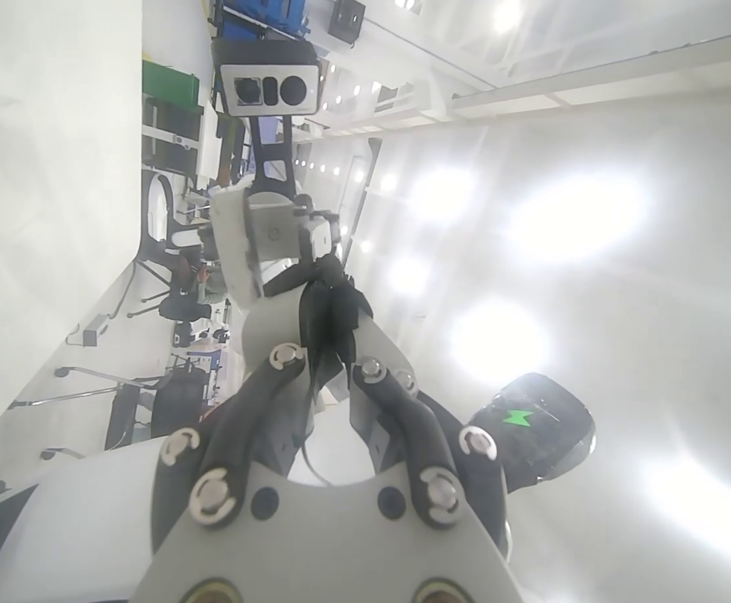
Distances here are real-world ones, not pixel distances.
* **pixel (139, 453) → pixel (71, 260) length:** 28.1 cm.
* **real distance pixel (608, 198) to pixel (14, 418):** 604.4 cm.
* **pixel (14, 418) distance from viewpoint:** 139.2 cm.
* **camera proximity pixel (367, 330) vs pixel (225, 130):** Pixel (367, 330).
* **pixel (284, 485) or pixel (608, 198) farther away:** Pixel (608, 198).
